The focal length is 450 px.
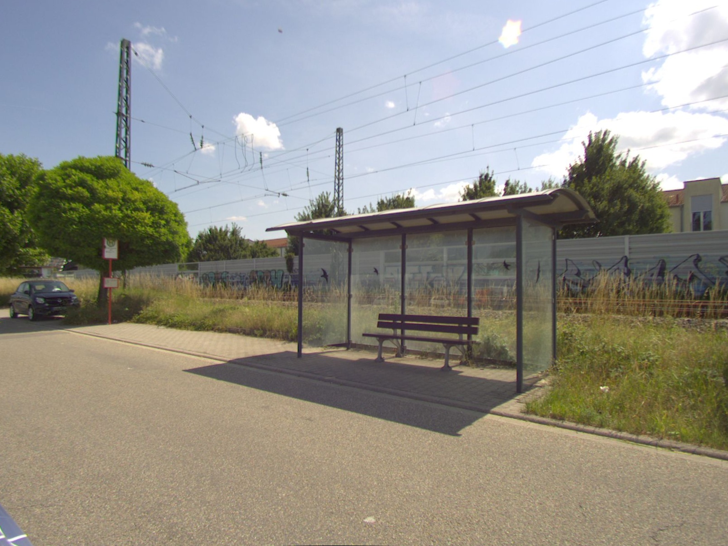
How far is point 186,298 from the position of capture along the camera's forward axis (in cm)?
1782

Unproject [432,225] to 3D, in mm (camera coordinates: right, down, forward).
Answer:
(1220, -821, 8171)

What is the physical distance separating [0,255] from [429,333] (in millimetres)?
27459

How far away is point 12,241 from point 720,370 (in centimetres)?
3147

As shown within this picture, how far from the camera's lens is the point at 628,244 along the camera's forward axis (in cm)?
2269

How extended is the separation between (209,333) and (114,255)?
219 inches

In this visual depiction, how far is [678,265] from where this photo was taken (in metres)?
21.5

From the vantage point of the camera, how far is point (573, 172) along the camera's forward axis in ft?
90.3

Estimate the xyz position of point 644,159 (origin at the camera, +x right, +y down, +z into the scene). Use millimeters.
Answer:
(15627, -6179, 26132)

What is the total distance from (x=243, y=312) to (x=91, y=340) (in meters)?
4.02

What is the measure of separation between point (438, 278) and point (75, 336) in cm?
2123

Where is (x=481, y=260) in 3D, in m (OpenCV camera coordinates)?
(7.01, -0.74, 27.65)

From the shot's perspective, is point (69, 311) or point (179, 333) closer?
point (179, 333)

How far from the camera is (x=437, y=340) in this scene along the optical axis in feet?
23.4

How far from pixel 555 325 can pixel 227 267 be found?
40.9 metres

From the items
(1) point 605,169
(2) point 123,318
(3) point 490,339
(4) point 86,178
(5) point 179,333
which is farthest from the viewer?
(1) point 605,169

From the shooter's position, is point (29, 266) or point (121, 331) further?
point (29, 266)

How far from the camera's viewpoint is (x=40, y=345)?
1069cm

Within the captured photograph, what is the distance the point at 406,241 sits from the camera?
8550 mm

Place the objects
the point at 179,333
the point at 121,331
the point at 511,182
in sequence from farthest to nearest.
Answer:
the point at 511,182
the point at 121,331
the point at 179,333

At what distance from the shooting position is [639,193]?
24.8 metres

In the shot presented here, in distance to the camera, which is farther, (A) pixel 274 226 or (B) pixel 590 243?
(B) pixel 590 243

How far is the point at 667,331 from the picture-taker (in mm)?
7450
